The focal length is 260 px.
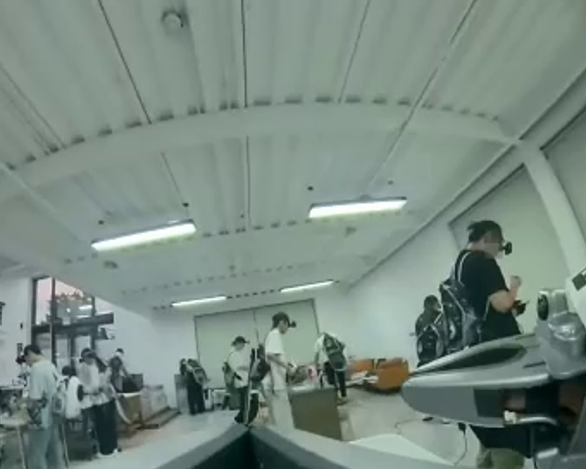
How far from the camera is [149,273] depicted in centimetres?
405.5

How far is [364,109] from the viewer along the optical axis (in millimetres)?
2205

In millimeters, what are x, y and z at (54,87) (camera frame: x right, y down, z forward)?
(-1469, -1082, 1244)

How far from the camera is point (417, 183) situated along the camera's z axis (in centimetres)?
349.0

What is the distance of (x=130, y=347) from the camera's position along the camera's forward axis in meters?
4.249

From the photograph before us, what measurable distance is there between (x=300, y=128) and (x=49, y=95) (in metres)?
1.808

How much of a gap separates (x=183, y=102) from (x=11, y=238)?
2.616 m

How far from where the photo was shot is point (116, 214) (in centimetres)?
258.3

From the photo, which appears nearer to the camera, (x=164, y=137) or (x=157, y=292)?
(x=164, y=137)

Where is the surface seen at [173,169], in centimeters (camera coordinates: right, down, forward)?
(-109.7, -64.8, 232.7)

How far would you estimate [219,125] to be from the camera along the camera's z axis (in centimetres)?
191.7

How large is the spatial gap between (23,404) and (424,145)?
4.928 m

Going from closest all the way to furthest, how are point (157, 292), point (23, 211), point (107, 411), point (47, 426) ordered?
point (47, 426) → point (23, 211) → point (107, 411) → point (157, 292)

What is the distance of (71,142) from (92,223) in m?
1.246

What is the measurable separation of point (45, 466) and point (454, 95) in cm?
526.4

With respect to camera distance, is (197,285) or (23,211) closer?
(23,211)

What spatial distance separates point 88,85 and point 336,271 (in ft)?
15.463

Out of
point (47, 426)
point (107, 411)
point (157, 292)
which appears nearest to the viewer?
point (47, 426)

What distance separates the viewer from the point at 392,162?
9.851 feet

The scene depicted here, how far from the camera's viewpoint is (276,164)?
8.784ft

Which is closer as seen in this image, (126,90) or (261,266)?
(126,90)

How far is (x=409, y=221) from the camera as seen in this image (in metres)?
4.306

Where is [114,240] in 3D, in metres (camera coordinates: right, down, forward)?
(-1.863, -0.013, 2.386)
